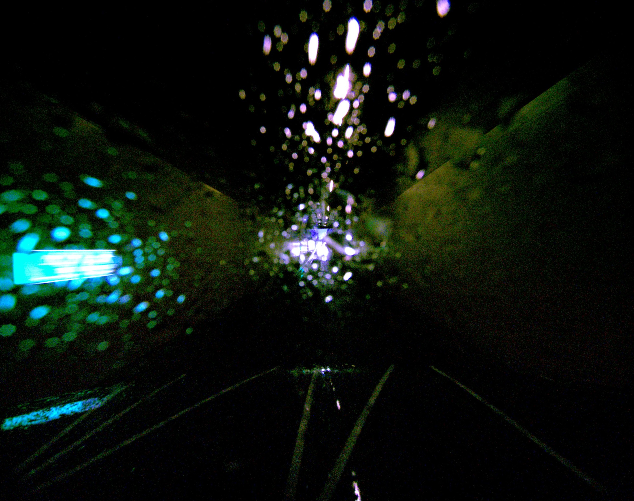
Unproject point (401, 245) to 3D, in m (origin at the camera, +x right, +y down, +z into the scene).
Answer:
(2.34, -0.21, 6.29)

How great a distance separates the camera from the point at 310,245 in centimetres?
4448

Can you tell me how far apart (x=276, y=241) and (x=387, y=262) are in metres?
6.83

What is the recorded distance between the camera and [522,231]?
2.42 metres

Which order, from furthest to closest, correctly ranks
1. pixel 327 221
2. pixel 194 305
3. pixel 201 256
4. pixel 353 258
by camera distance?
1. pixel 327 221
2. pixel 353 258
3. pixel 201 256
4. pixel 194 305

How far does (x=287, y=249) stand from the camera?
16132mm

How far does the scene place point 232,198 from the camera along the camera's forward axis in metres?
6.42

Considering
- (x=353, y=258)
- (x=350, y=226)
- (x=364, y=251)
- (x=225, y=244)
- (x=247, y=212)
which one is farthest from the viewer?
(x=350, y=226)

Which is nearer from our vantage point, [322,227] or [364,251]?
[364,251]

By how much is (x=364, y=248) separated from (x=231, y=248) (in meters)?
7.48

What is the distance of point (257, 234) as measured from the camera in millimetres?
8772

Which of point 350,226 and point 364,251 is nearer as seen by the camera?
point 364,251

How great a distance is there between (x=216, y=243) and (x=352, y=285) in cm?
632

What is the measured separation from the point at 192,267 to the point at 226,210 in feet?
6.73

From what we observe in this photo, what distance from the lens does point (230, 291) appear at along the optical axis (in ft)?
20.6

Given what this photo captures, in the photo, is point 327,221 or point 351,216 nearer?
point 351,216

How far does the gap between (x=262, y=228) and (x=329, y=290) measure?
3930mm

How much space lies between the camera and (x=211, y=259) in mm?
5268

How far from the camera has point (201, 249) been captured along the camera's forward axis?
4815 millimetres

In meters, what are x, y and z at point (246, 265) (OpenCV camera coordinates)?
(-2.45, 0.43, 7.65)

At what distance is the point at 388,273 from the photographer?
7510mm

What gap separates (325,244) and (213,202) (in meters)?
61.4

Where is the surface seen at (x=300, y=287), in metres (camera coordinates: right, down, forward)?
(-0.81, 1.52, 9.81)
